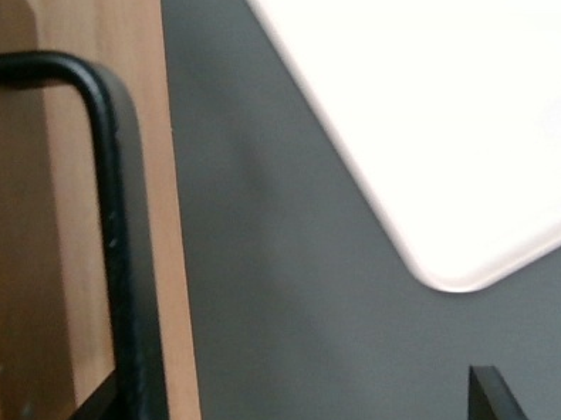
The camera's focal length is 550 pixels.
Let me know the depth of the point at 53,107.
0.161 m.
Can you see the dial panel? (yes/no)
No.
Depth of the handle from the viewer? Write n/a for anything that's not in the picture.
0.127 m.
